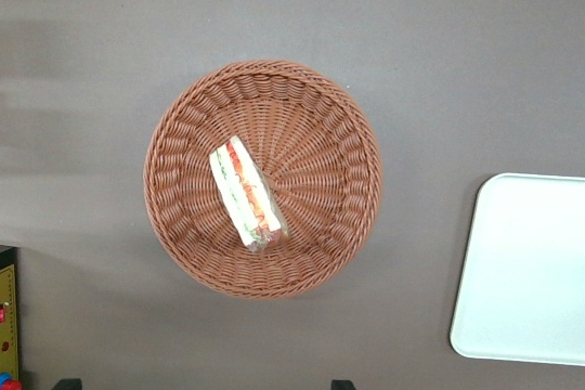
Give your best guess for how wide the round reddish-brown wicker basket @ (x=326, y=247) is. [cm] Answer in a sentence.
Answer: The true width of the round reddish-brown wicker basket @ (x=326, y=247) is 29.3 centimeters.
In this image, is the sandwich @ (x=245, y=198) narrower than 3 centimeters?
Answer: Nope.
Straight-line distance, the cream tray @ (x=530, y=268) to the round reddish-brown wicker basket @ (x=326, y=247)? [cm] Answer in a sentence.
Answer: The vector from the cream tray @ (x=530, y=268) to the round reddish-brown wicker basket @ (x=326, y=247) has a length of 28.9 centimeters.
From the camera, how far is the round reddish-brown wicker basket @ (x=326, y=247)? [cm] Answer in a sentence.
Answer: In this image, the depth of the round reddish-brown wicker basket @ (x=326, y=247) is roughly 56.1 centimeters.
